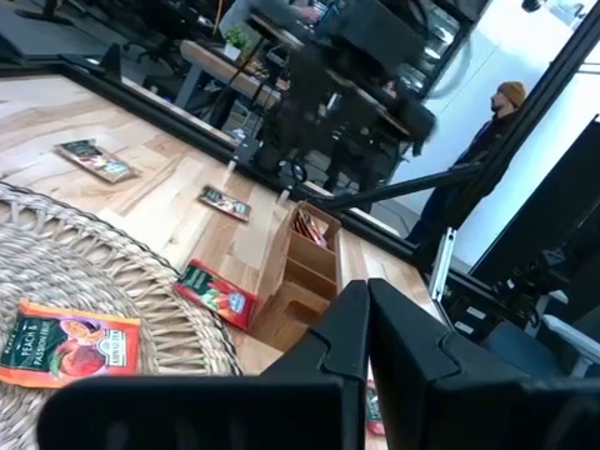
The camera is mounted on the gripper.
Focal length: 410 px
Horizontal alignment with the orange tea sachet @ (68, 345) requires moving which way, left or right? The orange tea sachet @ (68, 345)? left.
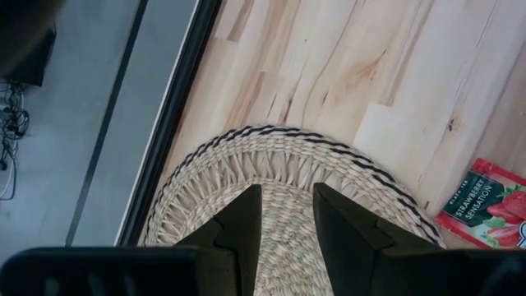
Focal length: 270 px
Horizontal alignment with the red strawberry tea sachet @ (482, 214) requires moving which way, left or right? The red strawberry tea sachet @ (482, 214)? right.
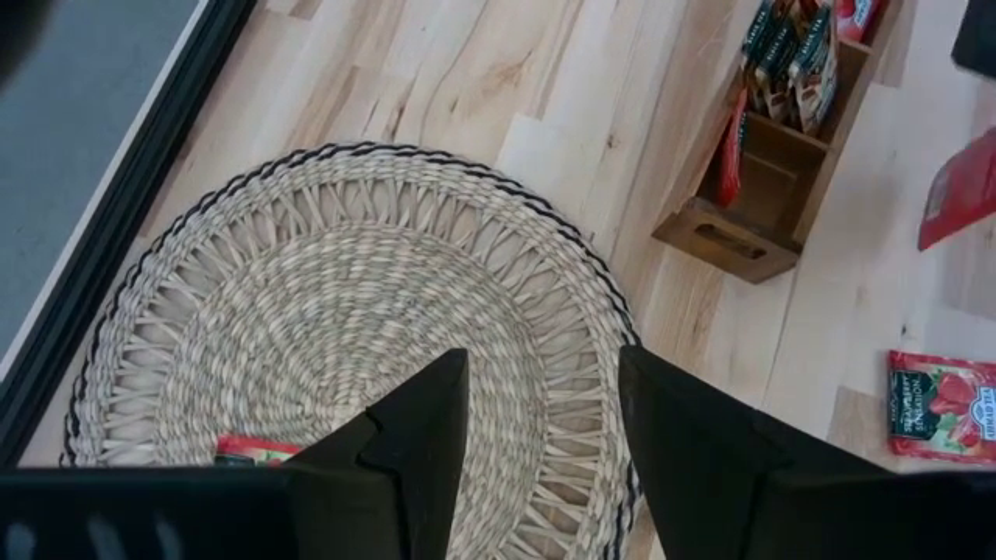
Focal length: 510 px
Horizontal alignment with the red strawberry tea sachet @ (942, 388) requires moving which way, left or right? The red strawberry tea sachet @ (942, 388)? right.
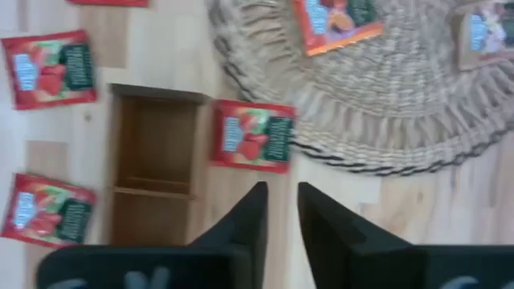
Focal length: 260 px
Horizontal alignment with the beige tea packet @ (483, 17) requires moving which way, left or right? The beige tea packet @ (483, 17)? right.
